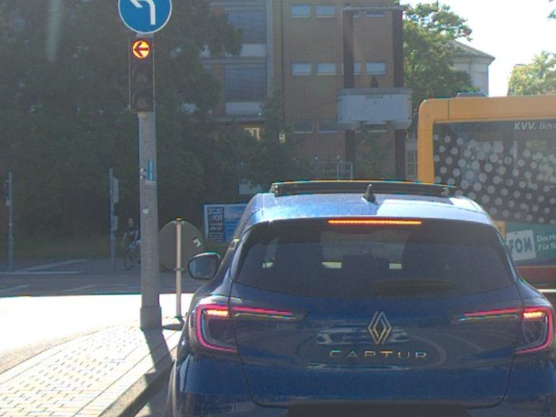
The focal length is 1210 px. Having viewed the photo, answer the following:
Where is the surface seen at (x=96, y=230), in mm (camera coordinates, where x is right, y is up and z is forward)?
(-9214, -1062, 62758)

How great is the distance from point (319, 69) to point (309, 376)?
75462 mm

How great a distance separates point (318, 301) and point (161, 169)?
48.9 m

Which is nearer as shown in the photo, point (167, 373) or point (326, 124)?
point (167, 373)

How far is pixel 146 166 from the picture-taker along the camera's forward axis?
198ft

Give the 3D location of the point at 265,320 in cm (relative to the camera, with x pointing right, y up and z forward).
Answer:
(-5, -44, 499)

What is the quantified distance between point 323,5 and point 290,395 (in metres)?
76.0

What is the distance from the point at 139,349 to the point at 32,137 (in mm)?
40235

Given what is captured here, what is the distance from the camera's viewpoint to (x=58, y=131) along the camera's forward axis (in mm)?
51686

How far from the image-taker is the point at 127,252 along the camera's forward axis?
5081 centimetres

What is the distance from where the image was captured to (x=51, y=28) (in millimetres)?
50203

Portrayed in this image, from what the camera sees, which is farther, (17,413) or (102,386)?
(102,386)

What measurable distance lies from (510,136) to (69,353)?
12.0 m

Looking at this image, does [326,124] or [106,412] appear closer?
[106,412]

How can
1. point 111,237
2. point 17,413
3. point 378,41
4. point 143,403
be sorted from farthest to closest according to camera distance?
1. point 378,41
2. point 111,237
3. point 143,403
4. point 17,413

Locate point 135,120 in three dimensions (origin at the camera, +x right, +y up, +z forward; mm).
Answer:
(-6089, 3599, 52778)

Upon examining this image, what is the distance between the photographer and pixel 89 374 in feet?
33.3

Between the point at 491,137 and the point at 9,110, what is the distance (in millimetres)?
33147

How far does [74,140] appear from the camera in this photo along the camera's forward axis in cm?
5132

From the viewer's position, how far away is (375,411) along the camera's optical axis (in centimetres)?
483

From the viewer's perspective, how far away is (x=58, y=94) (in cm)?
5606

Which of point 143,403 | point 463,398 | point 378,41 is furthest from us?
point 378,41

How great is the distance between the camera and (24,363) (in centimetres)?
1088
